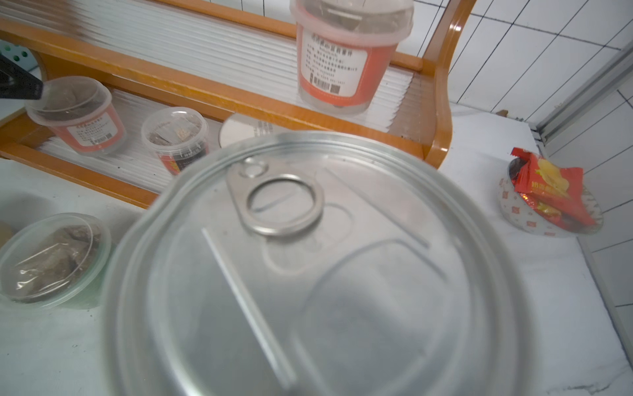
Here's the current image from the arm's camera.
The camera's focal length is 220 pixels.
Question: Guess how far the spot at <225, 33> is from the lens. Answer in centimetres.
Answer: It's 25.2 cm away.

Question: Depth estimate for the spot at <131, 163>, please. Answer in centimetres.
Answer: 32.5 cm, roughly.

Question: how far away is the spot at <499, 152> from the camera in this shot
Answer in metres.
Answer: Roughly 0.423 m.

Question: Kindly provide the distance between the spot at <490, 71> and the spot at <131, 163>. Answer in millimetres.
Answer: Best guess: 683 mm.

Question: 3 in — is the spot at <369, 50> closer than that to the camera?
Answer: No

